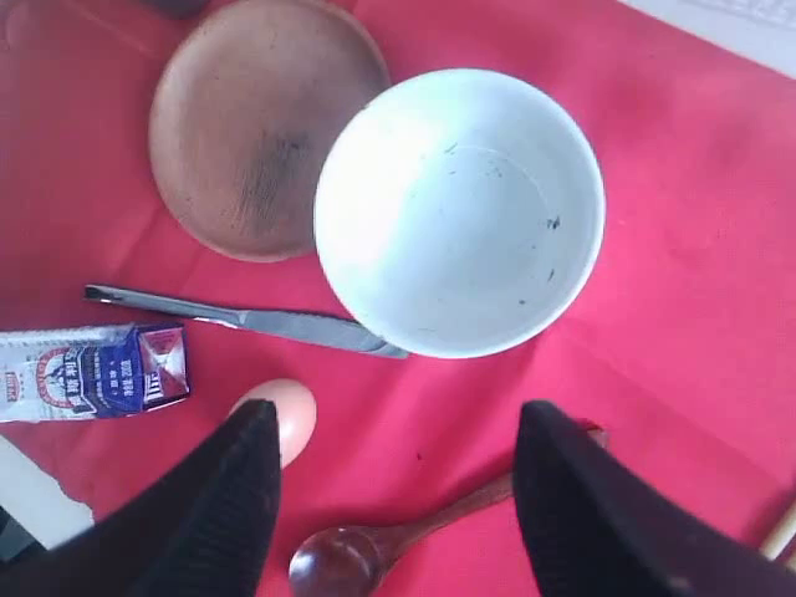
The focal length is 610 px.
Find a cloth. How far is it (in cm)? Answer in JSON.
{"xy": [673, 351], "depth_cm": 28.6}
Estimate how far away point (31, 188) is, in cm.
40.3
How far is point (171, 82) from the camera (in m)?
0.355
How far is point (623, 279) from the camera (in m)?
0.293
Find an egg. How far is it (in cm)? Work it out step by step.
Position in the image: (291, 397)
Edge pixels: (255, 387), (307, 440)
Apparent span = √((307 - 255)² + (440 - 387)²) = 74 px
Physical span ≈ 3.9 cm
Distance = focal length · physical span / apparent span = 610 · 3.9 / 74 = 32.1 cm
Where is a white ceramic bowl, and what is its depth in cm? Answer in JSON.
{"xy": [460, 202], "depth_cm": 31.5}
